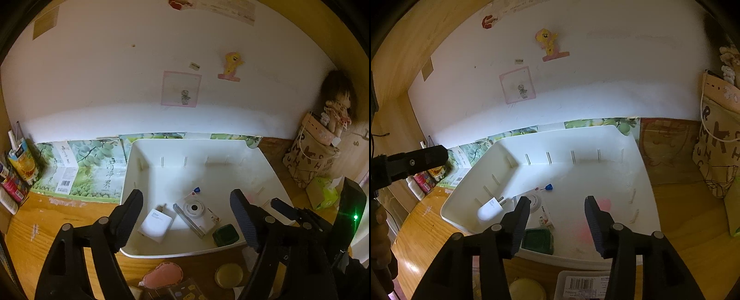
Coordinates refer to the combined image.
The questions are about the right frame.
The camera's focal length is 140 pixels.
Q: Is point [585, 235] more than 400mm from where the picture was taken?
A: no
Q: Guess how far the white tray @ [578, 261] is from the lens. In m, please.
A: I'd say 0.096m.
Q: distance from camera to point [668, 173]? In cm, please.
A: Its depth is about 23.4cm.
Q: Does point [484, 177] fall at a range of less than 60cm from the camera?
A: yes
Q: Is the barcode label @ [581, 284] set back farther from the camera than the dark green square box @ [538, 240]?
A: no
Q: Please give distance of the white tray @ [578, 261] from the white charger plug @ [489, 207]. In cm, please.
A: Roughly 20.8cm in a straight line.
